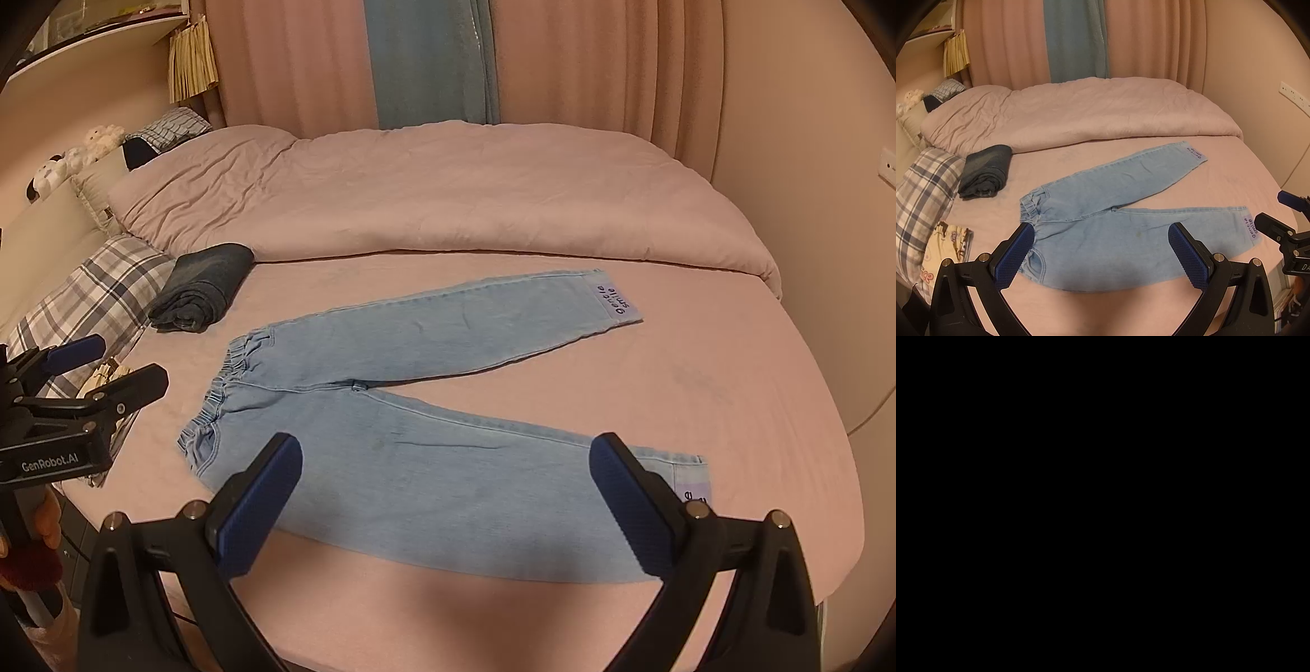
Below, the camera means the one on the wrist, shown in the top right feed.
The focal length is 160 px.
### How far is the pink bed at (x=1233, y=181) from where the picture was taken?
17.0 in

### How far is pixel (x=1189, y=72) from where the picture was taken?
41.5 in

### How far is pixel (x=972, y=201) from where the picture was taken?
16.7 in

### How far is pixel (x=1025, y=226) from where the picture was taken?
3.7 in

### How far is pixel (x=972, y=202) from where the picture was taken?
16.7 in

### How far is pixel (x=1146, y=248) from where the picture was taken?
12.8 in

